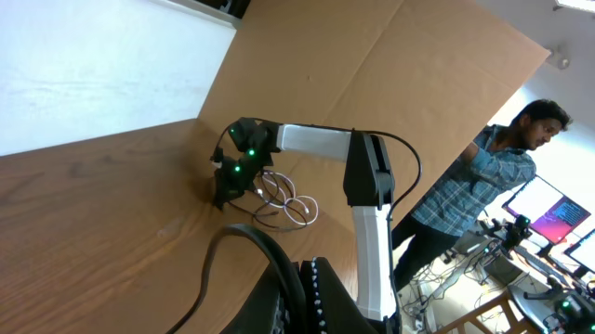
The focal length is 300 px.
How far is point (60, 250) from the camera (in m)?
0.488
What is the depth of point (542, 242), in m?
2.067
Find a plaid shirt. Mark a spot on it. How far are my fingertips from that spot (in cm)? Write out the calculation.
Where the fingertips would meet: pixel (296, 274), depth ≈ 9.5 cm
Plaid shirt: pixel (471, 182), depth ≈ 150.6 cm
Forward = object depth − fingertip depth = 150.6 − 9.5 = 141.1 cm
Right of the fingertips ≈ 86.3 cm
Down from the fingertips ≈ 3.8 cm
Distance = √(forward² + right² + down²) = √(141.1² + 86.3² + 3.8²) = 165.4 cm
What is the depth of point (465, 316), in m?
2.010
